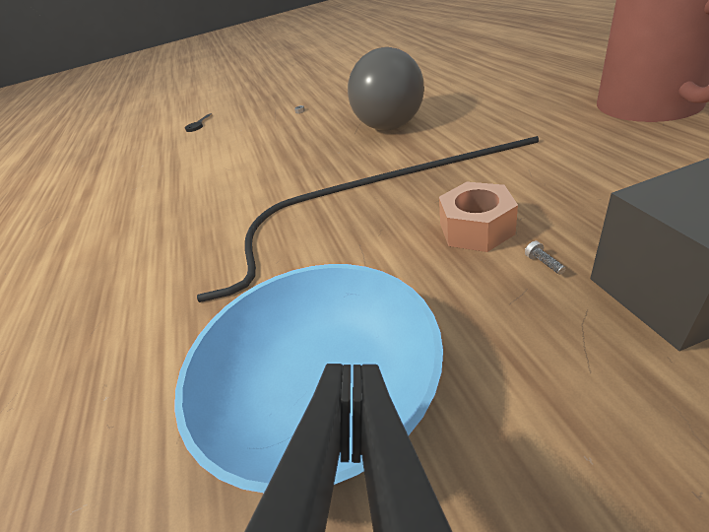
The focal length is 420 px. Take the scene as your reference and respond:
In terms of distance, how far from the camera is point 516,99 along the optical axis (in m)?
0.384

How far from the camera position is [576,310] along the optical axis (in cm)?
19.2

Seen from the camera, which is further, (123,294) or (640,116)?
(640,116)

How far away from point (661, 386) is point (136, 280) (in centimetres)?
28.6

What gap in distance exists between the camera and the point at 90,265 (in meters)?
0.298

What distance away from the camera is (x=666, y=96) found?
0.968 ft

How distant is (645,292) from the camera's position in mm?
174

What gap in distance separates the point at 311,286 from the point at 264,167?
0.636ft

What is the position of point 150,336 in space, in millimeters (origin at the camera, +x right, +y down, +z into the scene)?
(-113, 39, 231)

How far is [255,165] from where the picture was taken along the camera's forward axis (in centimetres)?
37.7

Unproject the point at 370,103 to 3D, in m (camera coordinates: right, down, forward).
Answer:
(0.013, -0.133, 0.343)

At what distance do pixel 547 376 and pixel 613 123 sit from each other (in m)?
0.243

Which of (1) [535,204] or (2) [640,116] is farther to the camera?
(2) [640,116]

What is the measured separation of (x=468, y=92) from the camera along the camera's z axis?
41.7 centimetres

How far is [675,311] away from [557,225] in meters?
0.087

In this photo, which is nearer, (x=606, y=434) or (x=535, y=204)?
(x=606, y=434)

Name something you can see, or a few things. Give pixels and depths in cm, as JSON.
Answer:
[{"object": "ball", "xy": [385, 89], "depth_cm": 33.4}, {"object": "mug", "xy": [656, 60], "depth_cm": 28.5}, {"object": "nut", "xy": [478, 225], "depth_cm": 22.4}, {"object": "bolt", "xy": [543, 257], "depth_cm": 21.3}, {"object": "bowl", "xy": [287, 357], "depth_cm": 19.7}, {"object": "cube", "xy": [660, 253], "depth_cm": 16.1}]

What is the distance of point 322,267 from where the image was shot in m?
0.210
